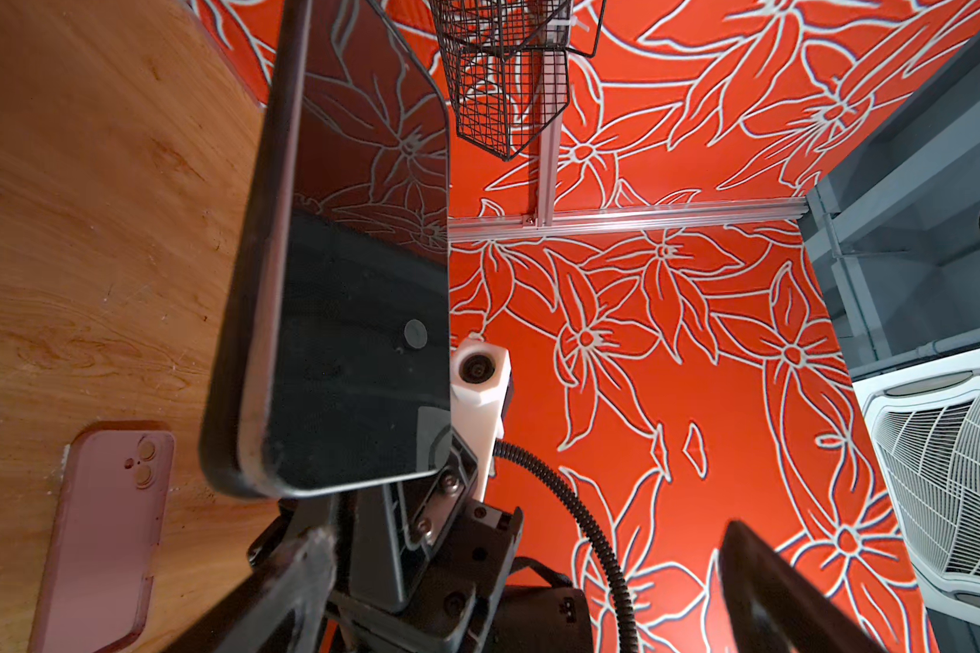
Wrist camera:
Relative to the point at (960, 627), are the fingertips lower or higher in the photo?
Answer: The fingertips are higher in the photo.
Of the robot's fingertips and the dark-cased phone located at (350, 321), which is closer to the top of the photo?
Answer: The dark-cased phone located at (350, 321) is closer to the top edge than the robot's fingertips.
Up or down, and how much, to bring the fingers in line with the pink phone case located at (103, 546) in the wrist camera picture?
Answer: Looking through the wrist camera, the vertical separation between the gripper's forward line and the pink phone case located at (103, 546) is 0.18 metres down.
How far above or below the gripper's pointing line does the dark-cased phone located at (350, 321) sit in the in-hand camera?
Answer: Relative to where the jaws point in the wrist view, the dark-cased phone located at (350, 321) is 0.05 metres up.
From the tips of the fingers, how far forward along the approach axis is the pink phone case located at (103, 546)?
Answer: The axial distance from the jaws to the pink phone case located at (103, 546) is 0.13 metres.
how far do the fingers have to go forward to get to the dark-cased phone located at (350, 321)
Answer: The forward distance from the fingertips along the gripper's pointing direction to the dark-cased phone located at (350, 321) is 0.02 metres.
